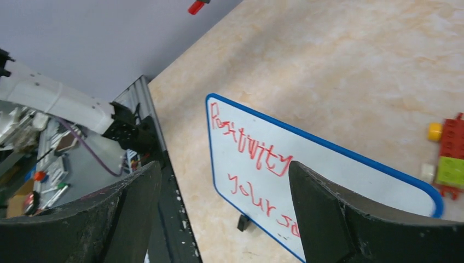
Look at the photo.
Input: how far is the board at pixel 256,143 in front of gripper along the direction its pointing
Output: Around 11.3 centimeters.
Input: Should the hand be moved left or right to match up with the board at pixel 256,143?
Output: Right.
